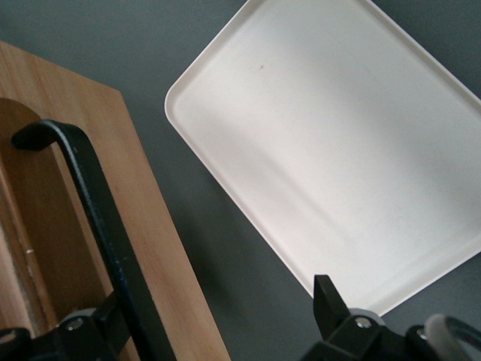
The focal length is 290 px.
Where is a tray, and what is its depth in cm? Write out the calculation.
Position in the image: (338, 134)
Edges: (249, 219), (439, 64)
Apparent size = √((439 − 249)² + (219 − 64)²) = 245 px
True size ≈ 26.7 cm
Depth = focal length × true size ÷ apparent size = 290 × 26.7 ÷ 245 = 31.6 cm
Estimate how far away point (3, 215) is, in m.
0.12
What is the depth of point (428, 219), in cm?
30.8
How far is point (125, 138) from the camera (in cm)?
22.1
